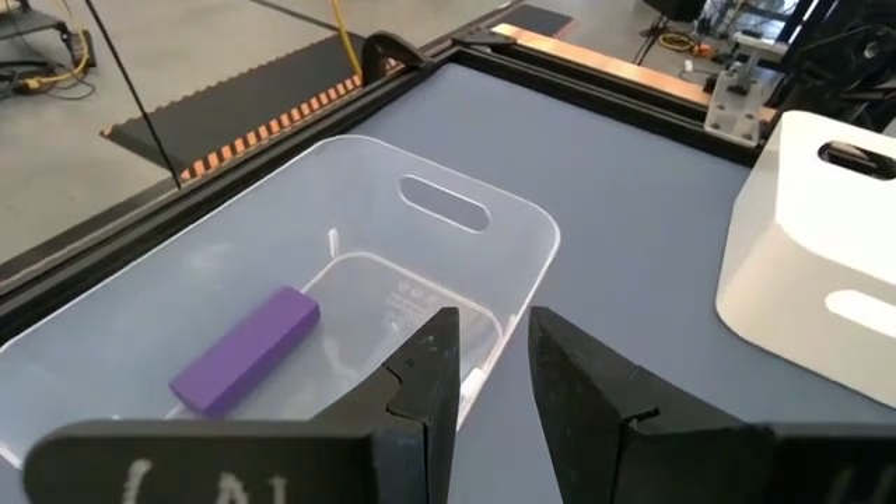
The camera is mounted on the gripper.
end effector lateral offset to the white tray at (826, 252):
right: 18 centimeters
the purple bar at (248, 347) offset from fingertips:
left: 11 centimeters, then down: 6 centimeters, then forward: 9 centimeters
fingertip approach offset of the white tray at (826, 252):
12 centimeters
